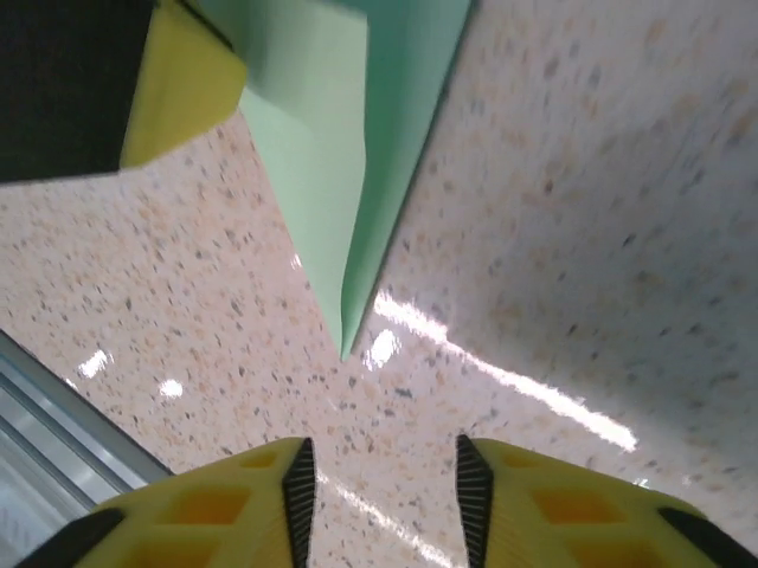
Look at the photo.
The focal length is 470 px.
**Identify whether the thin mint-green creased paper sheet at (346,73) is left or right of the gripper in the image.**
left

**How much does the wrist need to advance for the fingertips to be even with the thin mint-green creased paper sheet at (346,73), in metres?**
0.074 metres

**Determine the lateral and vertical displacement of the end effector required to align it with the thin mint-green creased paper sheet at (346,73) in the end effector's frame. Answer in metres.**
0.011 metres left, 0.069 metres up

